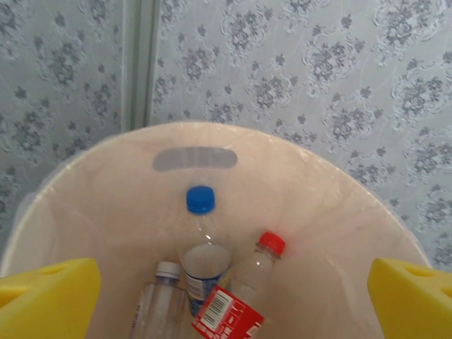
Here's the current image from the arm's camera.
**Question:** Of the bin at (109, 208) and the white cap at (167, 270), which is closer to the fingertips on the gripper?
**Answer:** The bin.

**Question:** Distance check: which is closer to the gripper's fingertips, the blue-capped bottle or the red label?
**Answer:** The red label.

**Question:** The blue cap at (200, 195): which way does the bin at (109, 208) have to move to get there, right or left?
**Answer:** Right.

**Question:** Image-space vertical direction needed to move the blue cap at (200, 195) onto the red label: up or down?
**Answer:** Down.

